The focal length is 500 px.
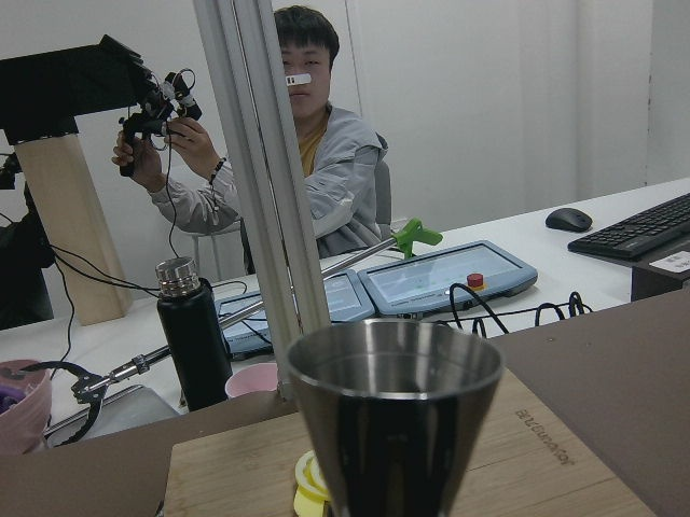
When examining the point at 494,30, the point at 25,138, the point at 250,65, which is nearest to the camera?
the point at 250,65

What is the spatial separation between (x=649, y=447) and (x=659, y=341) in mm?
169

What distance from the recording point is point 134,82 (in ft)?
3.183

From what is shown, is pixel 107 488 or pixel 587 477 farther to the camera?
pixel 107 488

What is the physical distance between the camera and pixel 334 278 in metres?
1.023

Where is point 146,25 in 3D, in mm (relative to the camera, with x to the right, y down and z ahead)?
(-831, -986, 2085)

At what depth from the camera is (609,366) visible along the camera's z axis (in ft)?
1.641

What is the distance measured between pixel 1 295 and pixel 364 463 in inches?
56.94

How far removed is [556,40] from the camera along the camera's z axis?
215.0cm

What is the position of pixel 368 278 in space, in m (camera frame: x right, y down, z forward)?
(0.045, 0.034, 0.997)

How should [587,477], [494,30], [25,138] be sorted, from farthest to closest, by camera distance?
[494,30] > [25,138] > [587,477]

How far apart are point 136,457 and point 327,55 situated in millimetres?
981

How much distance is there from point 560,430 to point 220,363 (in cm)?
43.7

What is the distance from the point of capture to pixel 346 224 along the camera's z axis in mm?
1234

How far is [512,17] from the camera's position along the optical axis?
2.404m

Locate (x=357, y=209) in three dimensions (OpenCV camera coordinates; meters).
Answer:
(0.030, -0.130, 1.251)

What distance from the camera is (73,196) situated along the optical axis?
1.009m

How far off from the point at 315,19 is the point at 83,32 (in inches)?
55.40

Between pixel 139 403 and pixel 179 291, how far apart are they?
0.595 feet

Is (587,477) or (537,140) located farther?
(537,140)

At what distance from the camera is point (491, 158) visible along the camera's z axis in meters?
2.599

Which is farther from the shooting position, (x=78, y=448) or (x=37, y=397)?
(x=37, y=397)

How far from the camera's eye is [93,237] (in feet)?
3.415
